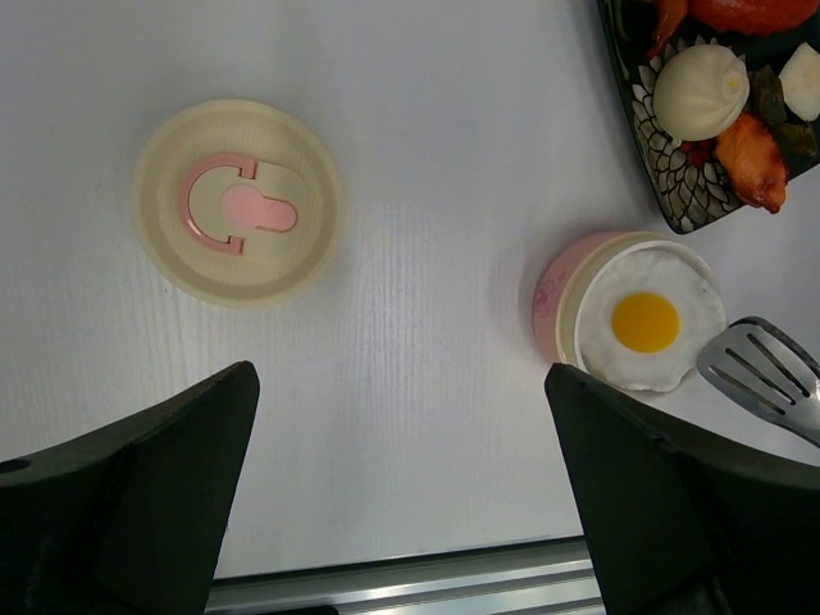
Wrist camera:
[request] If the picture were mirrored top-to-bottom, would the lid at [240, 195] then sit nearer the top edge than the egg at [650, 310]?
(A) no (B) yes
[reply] A
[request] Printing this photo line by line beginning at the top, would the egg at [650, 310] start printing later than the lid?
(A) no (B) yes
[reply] B
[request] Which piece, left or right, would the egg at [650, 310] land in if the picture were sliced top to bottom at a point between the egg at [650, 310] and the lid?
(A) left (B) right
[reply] B
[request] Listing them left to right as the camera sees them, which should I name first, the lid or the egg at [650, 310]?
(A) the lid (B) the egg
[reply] A
